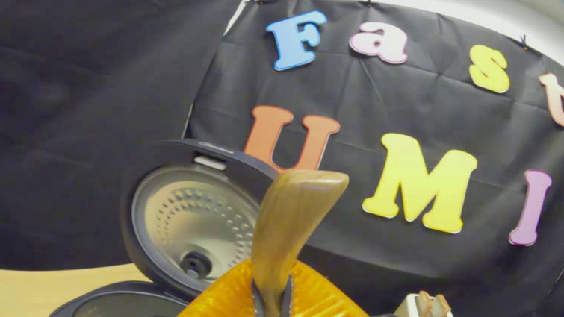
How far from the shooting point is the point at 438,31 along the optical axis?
737 mm

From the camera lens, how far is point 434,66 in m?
0.723

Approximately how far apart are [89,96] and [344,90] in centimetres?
94.5

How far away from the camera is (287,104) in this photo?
0.827 m

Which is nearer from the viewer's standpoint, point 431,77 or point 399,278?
point 399,278

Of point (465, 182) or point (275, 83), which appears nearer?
point (465, 182)

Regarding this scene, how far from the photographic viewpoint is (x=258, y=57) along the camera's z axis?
3.012 ft

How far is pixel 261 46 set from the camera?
0.931 meters

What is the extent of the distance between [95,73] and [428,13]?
1459mm

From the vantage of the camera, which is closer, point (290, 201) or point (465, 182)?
point (290, 201)

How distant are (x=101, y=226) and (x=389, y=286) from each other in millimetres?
1107

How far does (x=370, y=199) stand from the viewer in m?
0.688

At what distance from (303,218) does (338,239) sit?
2.139ft

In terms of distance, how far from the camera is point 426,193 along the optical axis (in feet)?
2.102

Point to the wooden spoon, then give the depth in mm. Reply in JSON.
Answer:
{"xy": [291, 219], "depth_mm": 95}

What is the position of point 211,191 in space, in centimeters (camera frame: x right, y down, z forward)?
(-6.7, 3.6, 22.0)

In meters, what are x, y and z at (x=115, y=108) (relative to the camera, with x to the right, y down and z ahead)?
(-0.605, -0.215, 0.706)

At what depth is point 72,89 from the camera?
57.7cm
